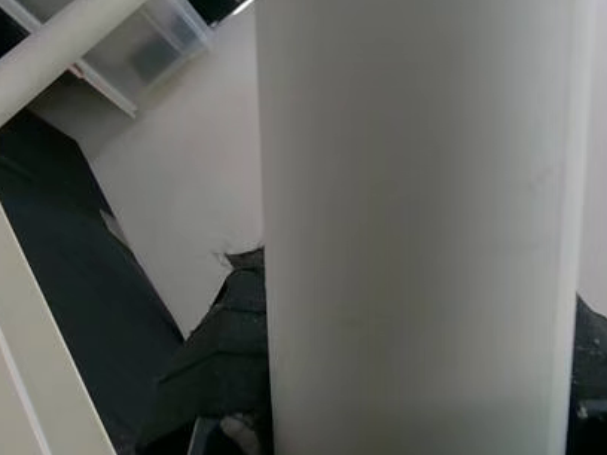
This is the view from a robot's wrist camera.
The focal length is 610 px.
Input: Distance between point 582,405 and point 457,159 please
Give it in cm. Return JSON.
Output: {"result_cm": 2.9}
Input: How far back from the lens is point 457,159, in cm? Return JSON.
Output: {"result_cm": 5.3}
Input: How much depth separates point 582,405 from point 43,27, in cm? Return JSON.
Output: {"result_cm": 34.3}
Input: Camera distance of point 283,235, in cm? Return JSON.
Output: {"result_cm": 5.9}
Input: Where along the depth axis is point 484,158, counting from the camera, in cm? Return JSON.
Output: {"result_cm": 5.3}
